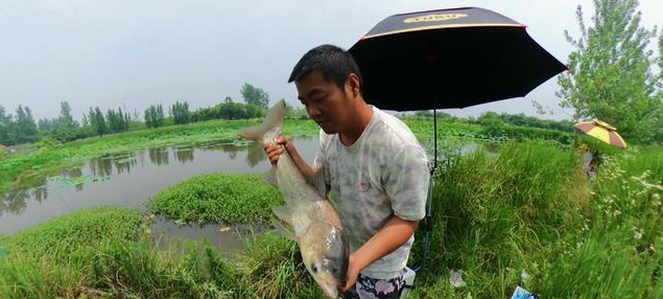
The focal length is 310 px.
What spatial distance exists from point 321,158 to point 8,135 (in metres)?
70.8

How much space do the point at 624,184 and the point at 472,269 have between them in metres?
2.18

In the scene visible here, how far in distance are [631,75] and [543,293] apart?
1640 centimetres

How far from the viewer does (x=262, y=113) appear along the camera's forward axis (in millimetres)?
44389

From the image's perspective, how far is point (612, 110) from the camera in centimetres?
1255

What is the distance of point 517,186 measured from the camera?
3965 millimetres

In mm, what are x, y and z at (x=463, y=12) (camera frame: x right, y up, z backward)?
(919, 959, -2144)

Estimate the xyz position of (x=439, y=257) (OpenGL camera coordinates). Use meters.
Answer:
(1.21, -1.22, -3.46)

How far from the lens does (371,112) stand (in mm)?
1504

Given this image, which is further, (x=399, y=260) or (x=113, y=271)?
(x=113, y=271)

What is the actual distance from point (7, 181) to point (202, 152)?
8.40 meters

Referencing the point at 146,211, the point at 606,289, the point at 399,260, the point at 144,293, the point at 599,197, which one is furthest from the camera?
the point at 146,211

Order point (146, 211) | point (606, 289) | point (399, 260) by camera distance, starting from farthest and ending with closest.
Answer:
point (146, 211), point (606, 289), point (399, 260)

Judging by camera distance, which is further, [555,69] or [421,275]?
[421,275]

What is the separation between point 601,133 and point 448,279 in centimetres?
525

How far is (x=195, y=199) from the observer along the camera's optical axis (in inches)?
344

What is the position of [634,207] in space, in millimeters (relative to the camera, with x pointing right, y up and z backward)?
(3230, -618, -3279)

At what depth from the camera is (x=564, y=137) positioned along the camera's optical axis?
19.5 meters

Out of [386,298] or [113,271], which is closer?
[386,298]

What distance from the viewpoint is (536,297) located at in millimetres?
2479

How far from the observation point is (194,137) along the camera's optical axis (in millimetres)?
26934

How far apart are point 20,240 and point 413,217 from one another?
9289 millimetres

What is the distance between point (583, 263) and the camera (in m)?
2.37
